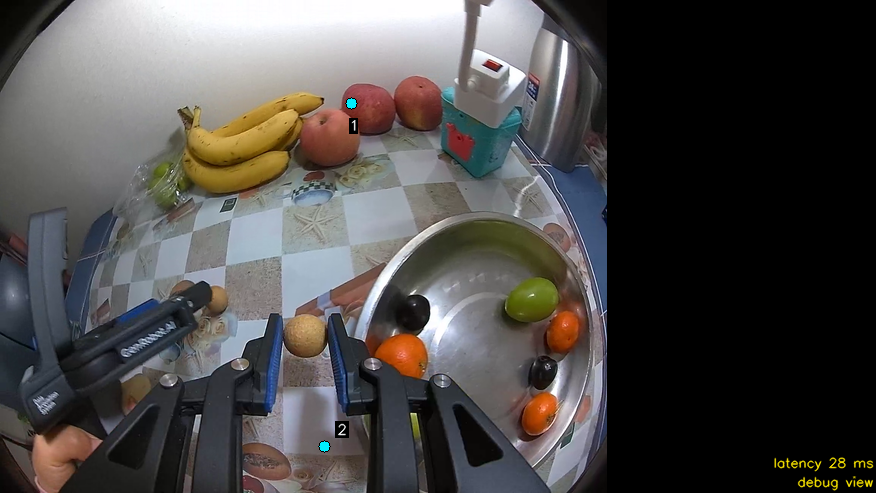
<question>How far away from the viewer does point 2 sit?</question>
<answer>Approx. 141 millimetres.</answer>
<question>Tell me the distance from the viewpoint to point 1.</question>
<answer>Approx. 247 millimetres.</answer>
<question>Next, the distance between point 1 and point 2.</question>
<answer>Approx. 370 millimetres.</answer>
